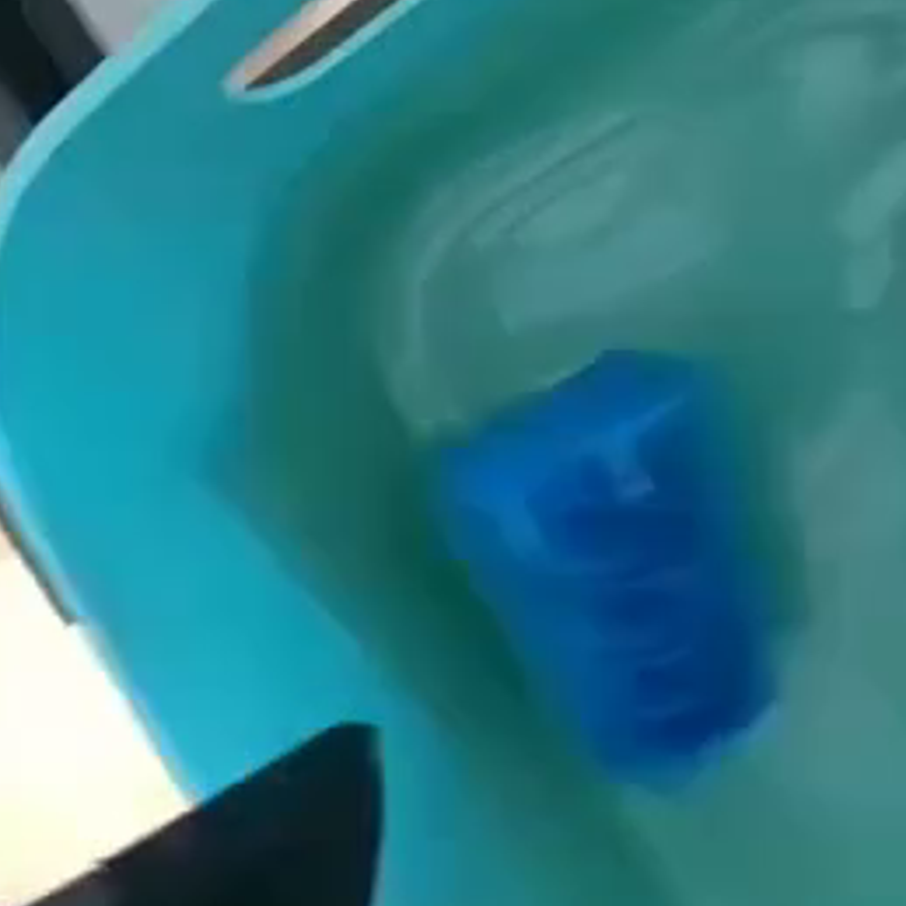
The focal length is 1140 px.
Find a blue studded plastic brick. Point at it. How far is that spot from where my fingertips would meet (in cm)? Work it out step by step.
Where the fingertips would meet: pixel (695, 782), depth ≈ 11.0 cm
Blue studded plastic brick: pixel (617, 571), depth ≈ 18.8 cm
Forward = object depth - fingertip depth = 18.8 - 11.0 = 7.8 cm
Right of the fingertips ≈ -0.6 cm
Down from the fingertips ≈ -2.1 cm
Distance = √(forward² + right² + down²) = √(7.8² + (-0.6)² + (-2.1)²) = 8.1 cm
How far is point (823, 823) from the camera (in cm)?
22.1
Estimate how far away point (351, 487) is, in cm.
20.5
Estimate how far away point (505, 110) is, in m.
0.183
